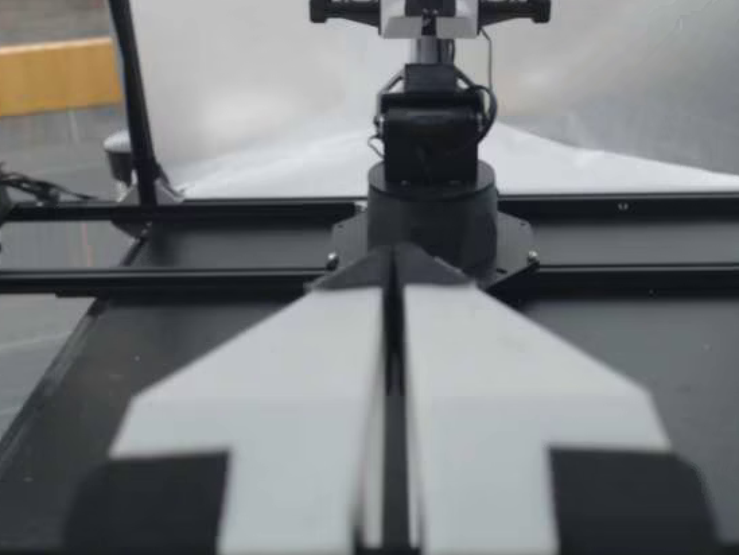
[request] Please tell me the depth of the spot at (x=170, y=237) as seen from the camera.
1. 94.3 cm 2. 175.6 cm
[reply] 1
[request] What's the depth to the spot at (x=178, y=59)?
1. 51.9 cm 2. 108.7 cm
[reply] 2
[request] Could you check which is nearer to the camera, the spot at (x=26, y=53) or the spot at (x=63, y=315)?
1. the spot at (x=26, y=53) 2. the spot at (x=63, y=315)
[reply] 2
